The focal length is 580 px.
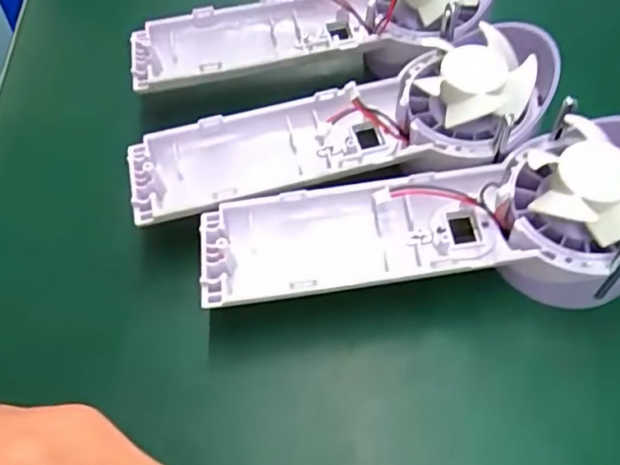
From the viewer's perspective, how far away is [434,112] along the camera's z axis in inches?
9.52

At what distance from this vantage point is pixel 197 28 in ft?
0.945

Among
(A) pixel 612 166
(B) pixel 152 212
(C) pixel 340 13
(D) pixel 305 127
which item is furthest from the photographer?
(C) pixel 340 13

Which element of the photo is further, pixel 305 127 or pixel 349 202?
pixel 305 127

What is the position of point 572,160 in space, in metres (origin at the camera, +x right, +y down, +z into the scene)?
(0.096, -0.026, 0.206)

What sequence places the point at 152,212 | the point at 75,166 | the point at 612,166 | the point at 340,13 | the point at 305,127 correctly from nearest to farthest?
the point at 612,166 < the point at 152,212 < the point at 305,127 < the point at 340,13 < the point at 75,166

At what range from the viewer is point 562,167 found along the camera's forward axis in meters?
0.203

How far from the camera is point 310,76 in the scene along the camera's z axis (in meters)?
0.291

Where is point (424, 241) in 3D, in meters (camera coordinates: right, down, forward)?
(0.044, 0.003, 0.221)

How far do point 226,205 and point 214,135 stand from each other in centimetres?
4.2

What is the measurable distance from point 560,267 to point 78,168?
2.830ft

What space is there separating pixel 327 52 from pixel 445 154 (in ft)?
0.265

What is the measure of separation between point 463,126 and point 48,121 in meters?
0.870

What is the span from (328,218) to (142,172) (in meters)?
0.076

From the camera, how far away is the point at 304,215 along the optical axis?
0.225 m

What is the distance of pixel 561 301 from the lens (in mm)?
217

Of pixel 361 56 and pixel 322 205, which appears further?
pixel 361 56

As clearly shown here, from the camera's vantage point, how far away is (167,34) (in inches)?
11.20

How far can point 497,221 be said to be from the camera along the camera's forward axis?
0.723ft

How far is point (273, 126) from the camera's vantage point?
25.3 cm

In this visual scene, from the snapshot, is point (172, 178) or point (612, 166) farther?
point (172, 178)

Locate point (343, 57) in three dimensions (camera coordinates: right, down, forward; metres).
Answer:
(0.016, -0.084, 0.275)

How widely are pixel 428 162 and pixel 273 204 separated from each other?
0.065 metres
